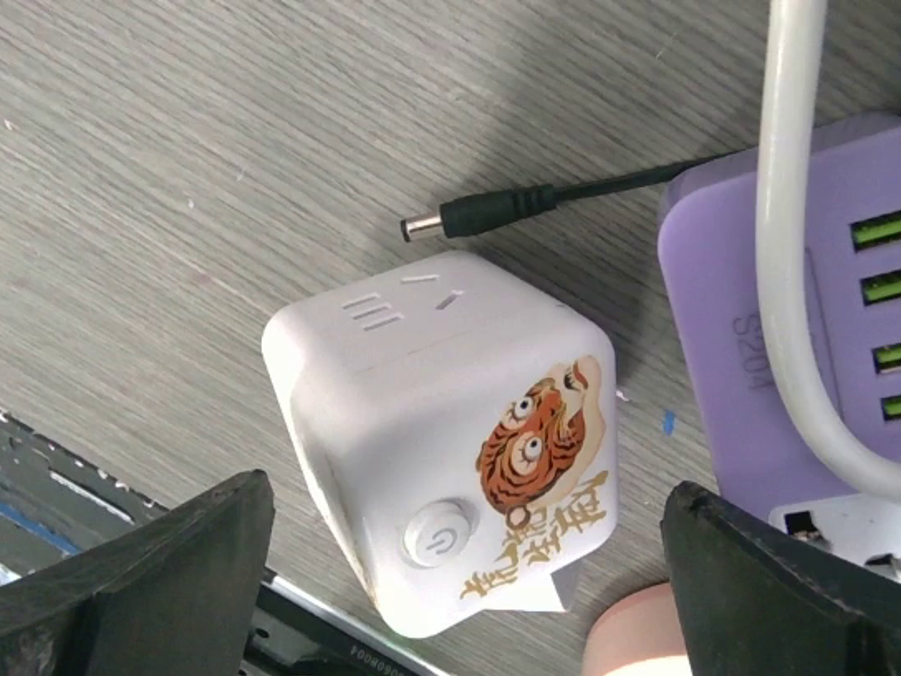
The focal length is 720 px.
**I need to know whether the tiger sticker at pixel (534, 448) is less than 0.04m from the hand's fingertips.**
yes

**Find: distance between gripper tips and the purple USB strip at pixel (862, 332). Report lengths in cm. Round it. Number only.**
8

